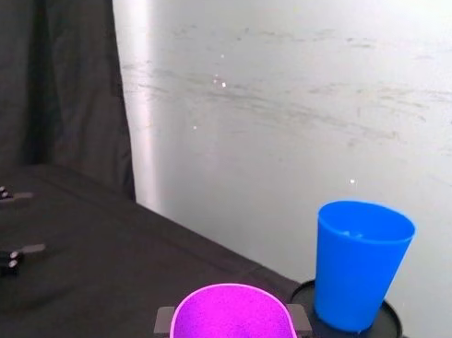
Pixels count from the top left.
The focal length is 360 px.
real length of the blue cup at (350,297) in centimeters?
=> 9.5 cm
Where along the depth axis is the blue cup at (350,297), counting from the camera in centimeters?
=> 24.7 cm
